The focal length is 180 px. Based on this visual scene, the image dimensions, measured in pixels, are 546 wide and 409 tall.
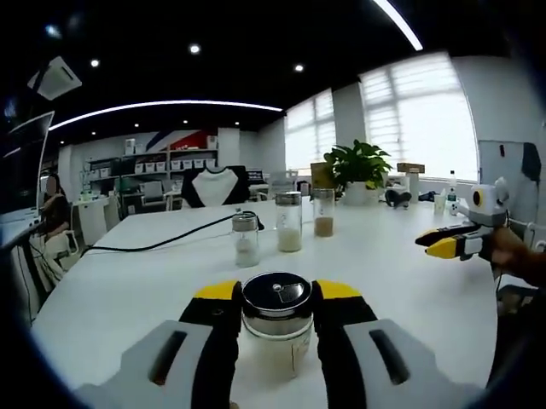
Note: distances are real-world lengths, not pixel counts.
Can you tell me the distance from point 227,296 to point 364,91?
3.135 m

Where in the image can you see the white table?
(119, 289)

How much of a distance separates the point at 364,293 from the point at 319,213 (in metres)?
0.263

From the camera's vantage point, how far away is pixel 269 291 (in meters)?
0.098

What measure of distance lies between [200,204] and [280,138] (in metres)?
3.895

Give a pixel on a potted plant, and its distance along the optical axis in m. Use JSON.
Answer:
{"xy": [355, 170], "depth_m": 0.890}

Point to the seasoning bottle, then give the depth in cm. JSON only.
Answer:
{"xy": [275, 327], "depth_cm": 8.5}

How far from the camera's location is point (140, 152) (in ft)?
12.030

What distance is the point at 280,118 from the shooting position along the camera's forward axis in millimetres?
4447

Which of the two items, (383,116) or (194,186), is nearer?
(194,186)

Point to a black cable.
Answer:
(152, 247)

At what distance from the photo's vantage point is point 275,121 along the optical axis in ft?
15.200

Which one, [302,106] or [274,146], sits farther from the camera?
[274,146]

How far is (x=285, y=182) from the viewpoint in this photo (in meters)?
2.593

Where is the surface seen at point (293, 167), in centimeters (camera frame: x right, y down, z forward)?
(33.5, -84.5, 418.2)

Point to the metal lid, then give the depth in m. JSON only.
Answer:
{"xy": [276, 292], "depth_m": 0.097}

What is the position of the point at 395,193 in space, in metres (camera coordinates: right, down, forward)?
(0.624, -0.050, 0.815)

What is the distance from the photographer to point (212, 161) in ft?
15.269

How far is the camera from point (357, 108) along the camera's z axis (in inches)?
94.01

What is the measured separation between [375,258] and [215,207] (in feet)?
2.990

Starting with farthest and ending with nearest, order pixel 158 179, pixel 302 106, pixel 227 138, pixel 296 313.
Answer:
pixel 227 138 > pixel 158 179 > pixel 302 106 > pixel 296 313

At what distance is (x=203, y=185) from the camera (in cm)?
113.0
